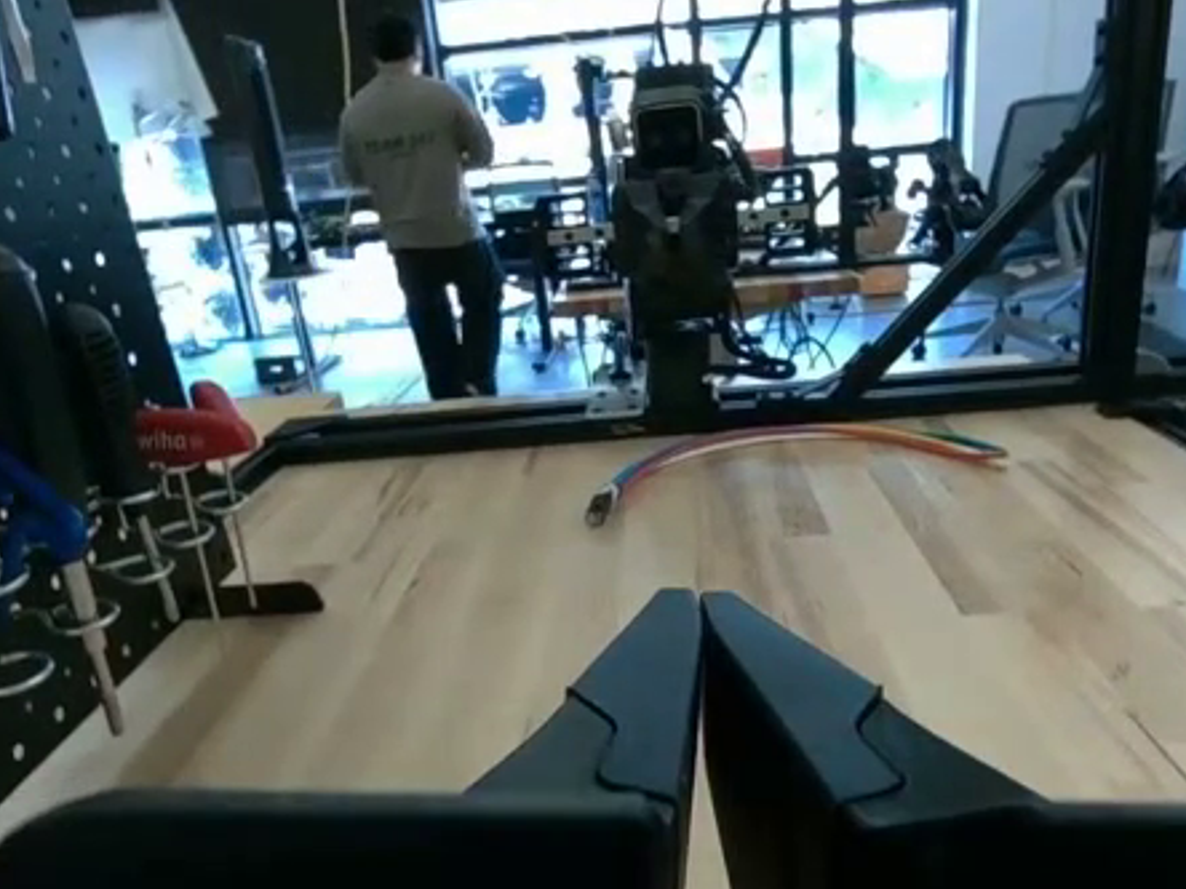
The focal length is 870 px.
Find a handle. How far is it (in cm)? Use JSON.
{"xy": [86, 343], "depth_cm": 30.7}
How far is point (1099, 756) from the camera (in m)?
0.30
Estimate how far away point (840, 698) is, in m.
0.07
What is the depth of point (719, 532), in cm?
47.8
